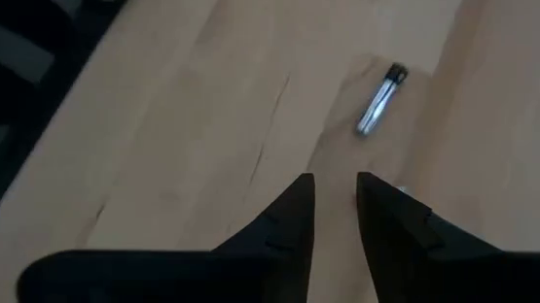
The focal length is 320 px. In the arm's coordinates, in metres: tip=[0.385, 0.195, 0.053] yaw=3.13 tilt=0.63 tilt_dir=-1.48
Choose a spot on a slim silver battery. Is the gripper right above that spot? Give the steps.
Slim silver battery: pixel (397, 74)
Where the gripper would land: (330, 195)
Error right in the image ≈ 0.037 m
Error up in the image ≈ 0.063 m
Image right, in the arm's axes = (cos(yaw), sin(yaw)) = (cos(3.13), sin(3.13)) = (-1.000, 0.012)
Image up, in the arm's axes = (-sin(yaw), cos(yaw)) = (-0.012, -1.000)
Move = error right · image right + error up · image up = 0.037 · (-1.000, 0.012) + 0.063 · (-0.012, -1.000) = (-0.038, -0.063) m
Target = tip + move = (0.385, 0.195) + (-0.038, -0.063) = (0.347, 0.132) m
Distance to move = √((-0.038)² + (-0.063)²) = 0.074 m
Lined up (within 0.02 m)? 0.074 ≥ 0.02, so no
